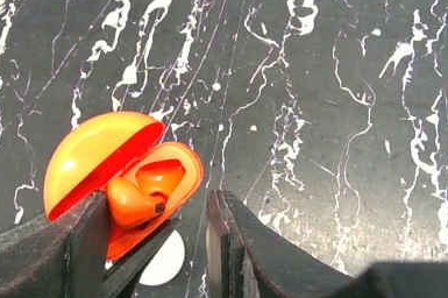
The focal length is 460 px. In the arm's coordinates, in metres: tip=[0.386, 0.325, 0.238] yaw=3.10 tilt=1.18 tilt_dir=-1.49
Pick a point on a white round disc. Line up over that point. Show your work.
White round disc: at (166, 262)
Spot straight below the gripper: (158, 199)
Error right in the picture ≈ -0.059 m
Error up in the picture ≈ -0.012 m
Picture right, in the arm's axes = (cos(yaw), sin(yaw)) = (cos(3.10), sin(3.10)) = (-0.999, 0.042)
Picture up, in the arm's axes = (-sin(yaw), cos(yaw)) = (-0.042, -0.999)
Move = error right * picture right + error up * picture up = -0.059 * (-0.999, 0.042) + (-0.012) * (-0.042, -0.999) = (0.059, 0.010) m
New position = tip + move = (0.386, 0.325) + (0.059, 0.010) = (0.445, 0.335) m
Distance to move = sqrt(0.059^2 + 0.010^2) = 0.060 m
Lined up before moving (within 0.02 m)? 0.060 >= 0.02, so no
